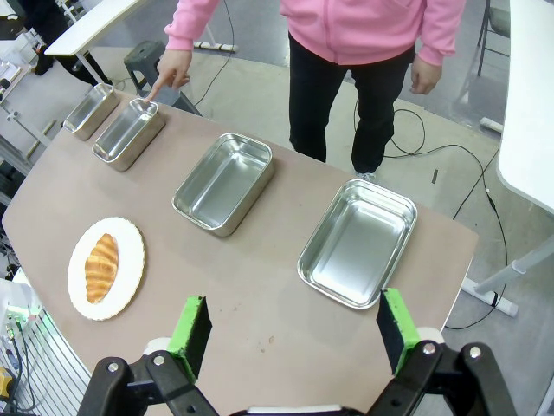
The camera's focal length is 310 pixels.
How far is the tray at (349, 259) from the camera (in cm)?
48.1
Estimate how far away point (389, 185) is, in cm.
151.0
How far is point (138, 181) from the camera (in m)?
0.667
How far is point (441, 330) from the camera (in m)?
0.404
